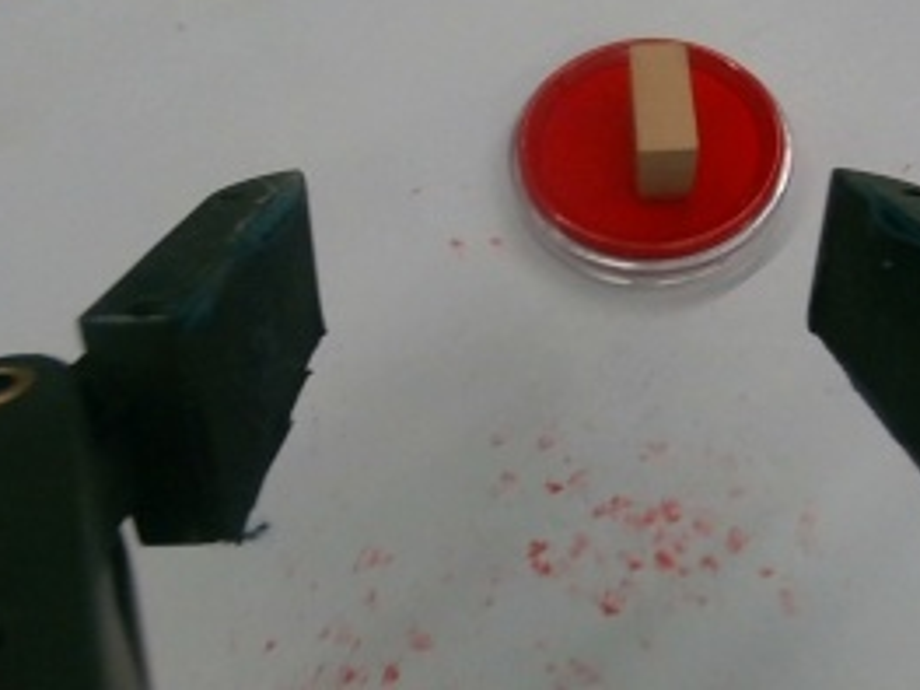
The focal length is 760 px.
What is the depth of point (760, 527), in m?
0.179
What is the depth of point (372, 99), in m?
0.254
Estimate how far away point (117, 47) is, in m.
0.280
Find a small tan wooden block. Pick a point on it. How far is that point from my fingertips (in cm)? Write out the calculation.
Where the fingertips would meet: pixel (562, 237), depth ≈ 10.8 cm
Small tan wooden block: pixel (659, 57), depth ≈ 20.0 cm
Ahead = object depth − fingertip depth = 20.0 − 10.8 = 9.2 cm
Right of the fingertips ≈ 3.0 cm
Down from the fingertips ≈ -5.1 cm
Total distance = √(ahead² + right² + down²) = √(9.2² + 3.0² + (-5.1)²) = 10.9 cm
